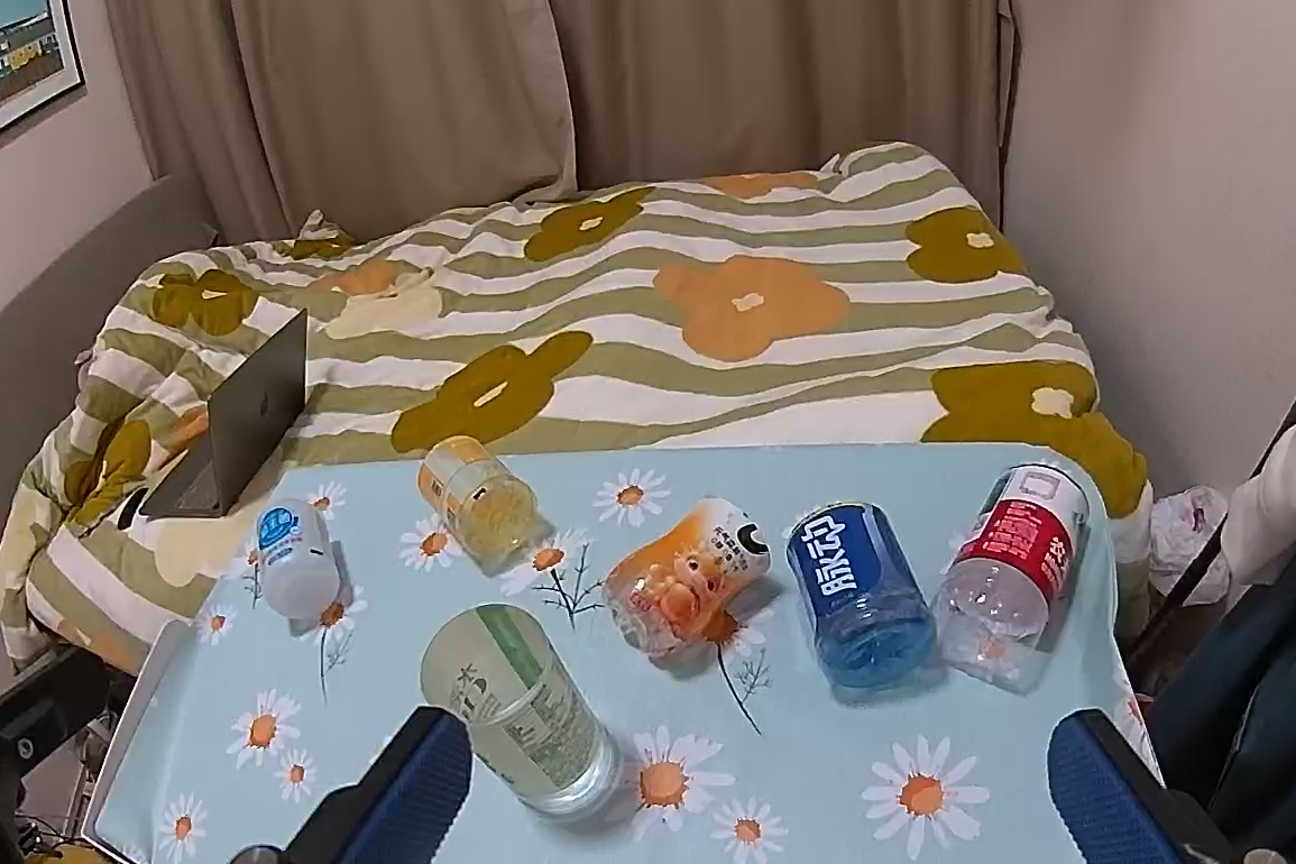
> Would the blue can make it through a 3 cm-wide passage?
No
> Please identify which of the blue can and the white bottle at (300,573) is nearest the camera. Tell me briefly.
the blue can
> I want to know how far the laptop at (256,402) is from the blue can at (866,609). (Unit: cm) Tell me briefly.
Estimated: 95.9 cm.
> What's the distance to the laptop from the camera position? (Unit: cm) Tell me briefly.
82.5 cm from the camera.
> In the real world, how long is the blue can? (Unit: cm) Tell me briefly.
Around 10.4 cm, longest side.
